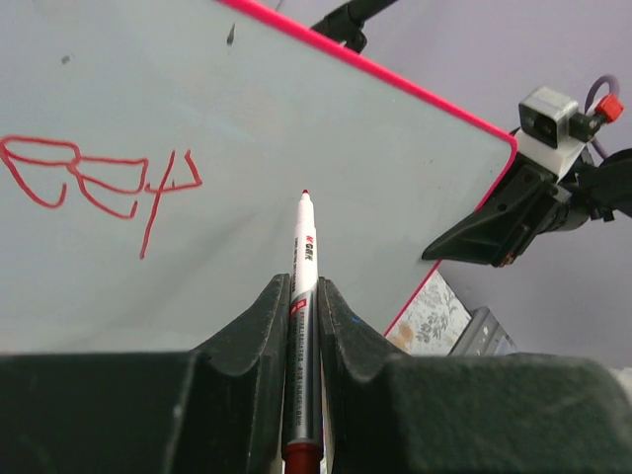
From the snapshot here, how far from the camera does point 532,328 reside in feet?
2.308

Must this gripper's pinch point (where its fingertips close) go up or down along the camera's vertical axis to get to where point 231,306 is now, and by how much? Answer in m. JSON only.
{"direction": "down", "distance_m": 0.027}

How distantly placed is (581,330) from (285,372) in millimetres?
737

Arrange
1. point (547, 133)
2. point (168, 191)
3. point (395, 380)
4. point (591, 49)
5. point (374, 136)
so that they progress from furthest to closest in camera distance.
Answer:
point (591, 49)
point (547, 133)
point (374, 136)
point (168, 191)
point (395, 380)

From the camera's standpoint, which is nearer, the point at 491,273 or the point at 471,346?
the point at 471,346

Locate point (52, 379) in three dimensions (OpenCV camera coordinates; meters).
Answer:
(-0.022, 0.012, 0.032)

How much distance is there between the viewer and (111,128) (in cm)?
15.8

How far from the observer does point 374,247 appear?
30.5cm

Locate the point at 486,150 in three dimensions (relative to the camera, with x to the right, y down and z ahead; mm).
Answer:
(140, -71, 302)

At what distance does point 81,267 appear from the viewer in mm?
189

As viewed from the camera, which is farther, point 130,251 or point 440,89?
point 440,89

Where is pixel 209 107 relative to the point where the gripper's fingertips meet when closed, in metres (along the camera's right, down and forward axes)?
(-0.043, -0.078, 0.023)

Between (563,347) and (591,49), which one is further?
(563,347)

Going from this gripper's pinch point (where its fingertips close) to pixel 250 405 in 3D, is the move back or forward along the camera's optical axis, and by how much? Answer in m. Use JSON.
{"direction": "back", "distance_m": 0.100}

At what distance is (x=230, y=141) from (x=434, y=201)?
0.184m

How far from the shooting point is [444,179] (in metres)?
0.297

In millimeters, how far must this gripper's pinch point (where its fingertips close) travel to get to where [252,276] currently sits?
113

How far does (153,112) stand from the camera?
0.162 metres

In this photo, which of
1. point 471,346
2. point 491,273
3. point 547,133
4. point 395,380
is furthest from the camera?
point 491,273

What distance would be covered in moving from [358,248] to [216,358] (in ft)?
0.757

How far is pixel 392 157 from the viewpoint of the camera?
0.252 metres

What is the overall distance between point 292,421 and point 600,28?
0.686 m

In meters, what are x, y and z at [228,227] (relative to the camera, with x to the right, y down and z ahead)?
(-0.045, -0.007, 0.220)

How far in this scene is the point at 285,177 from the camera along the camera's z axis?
0.218 m

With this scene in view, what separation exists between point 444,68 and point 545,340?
51.5cm

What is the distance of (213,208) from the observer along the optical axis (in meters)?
0.207

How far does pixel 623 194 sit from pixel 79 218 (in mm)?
428
